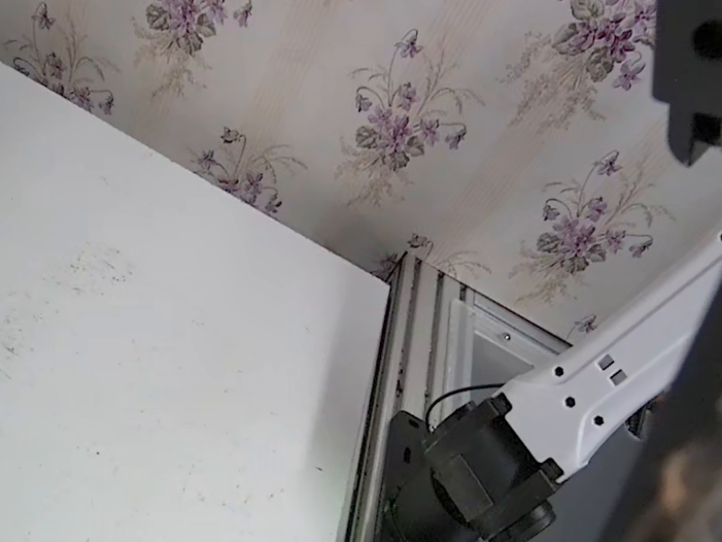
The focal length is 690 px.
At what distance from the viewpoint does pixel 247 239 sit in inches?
26.53

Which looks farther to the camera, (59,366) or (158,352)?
(158,352)

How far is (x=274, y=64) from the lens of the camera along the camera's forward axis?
69.9cm

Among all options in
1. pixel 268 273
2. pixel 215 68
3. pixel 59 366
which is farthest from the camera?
pixel 215 68

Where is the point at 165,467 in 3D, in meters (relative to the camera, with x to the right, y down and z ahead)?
(-0.141, 0.132, 0.471)

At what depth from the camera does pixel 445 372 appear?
0.691 meters

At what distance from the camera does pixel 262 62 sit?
0.698 meters

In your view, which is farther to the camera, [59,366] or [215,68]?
[215,68]

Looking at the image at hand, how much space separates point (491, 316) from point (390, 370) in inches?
7.30

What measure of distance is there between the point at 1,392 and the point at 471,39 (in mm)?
486

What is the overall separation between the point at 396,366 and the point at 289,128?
0.842 feet

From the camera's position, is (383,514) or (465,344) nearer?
(383,514)

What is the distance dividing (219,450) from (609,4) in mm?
470

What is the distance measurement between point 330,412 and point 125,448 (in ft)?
0.605

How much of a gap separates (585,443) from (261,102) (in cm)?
45.7

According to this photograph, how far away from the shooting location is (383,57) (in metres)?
0.682

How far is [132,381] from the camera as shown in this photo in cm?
50.2

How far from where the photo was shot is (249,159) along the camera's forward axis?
75.7 cm

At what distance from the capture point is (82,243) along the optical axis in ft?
1.852

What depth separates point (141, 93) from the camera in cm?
73.1

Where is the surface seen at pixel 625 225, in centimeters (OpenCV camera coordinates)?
(25.8, -3.8, 74.3)

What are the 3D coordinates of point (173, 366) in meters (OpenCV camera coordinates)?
(-0.151, 0.072, 0.532)

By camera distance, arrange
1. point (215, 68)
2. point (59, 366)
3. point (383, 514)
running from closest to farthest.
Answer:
point (59, 366)
point (383, 514)
point (215, 68)
